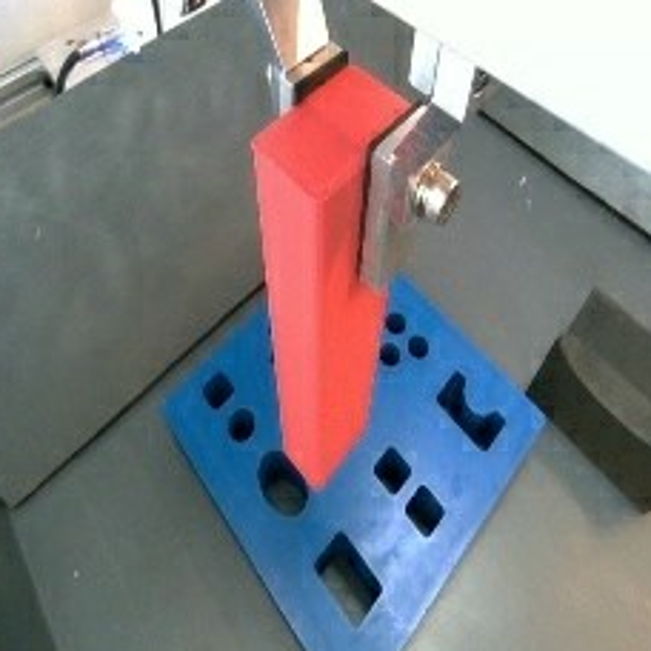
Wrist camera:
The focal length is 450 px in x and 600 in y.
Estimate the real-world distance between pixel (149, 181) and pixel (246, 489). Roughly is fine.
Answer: Measured in 3D, the distance from pixel (149, 181) to pixel (246, 489) is 0.22 meters.
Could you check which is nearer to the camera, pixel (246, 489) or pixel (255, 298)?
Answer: Looking at pixel (246, 489) and pixel (255, 298), what sits nearer the lens is pixel (246, 489).
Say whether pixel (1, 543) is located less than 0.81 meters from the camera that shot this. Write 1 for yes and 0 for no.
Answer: 1
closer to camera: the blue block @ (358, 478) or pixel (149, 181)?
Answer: The blue block @ (358, 478) and pixel (149, 181) differ in depth, and the closer of them is the blue block @ (358, 478).
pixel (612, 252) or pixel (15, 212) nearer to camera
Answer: Of pixel (612, 252) and pixel (15, 212), the lower depth value goes to pixel (15, 212).
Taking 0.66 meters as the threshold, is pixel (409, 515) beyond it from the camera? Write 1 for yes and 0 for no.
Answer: 0
